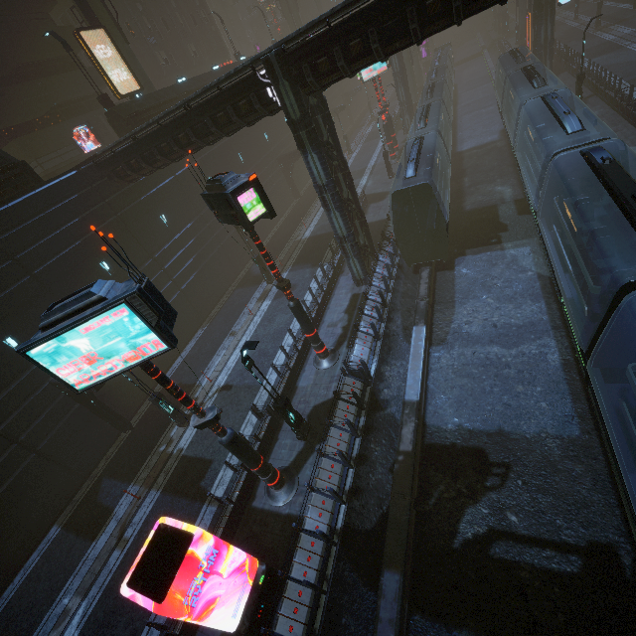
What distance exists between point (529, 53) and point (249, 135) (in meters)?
38.7

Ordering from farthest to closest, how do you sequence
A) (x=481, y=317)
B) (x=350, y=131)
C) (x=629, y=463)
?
(x=350, y=131) > (x=481, y=317) > (x=629, y=463)

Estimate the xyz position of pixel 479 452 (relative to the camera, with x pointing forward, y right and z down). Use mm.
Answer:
(11336, 5757, 4800)

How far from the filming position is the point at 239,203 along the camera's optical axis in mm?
10117

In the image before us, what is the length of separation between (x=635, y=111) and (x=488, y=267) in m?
15.2

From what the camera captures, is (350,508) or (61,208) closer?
(350,508)

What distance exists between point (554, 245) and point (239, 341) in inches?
675

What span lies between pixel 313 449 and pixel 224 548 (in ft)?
14.6

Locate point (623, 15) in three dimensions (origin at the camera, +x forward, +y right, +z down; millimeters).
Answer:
(39844, 38287, -37914)

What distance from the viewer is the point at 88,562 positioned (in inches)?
517

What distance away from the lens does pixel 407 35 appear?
1125 cm

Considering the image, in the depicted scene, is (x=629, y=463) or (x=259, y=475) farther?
(x=259, y=475)

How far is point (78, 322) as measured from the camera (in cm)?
628

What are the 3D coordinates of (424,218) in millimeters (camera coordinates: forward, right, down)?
(17000, 5711, -5339)

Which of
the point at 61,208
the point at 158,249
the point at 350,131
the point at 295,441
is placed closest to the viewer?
the point at 295,441

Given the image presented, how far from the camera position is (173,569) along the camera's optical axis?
276 inches

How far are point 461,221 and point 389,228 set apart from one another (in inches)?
207

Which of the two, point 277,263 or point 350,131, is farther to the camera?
point 350,131

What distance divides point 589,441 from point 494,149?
27.9 metres

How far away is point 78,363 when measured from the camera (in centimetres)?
679

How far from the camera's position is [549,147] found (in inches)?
579

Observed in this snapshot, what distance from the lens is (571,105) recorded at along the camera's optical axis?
26.6 metres

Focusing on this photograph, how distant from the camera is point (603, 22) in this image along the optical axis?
4112 cm
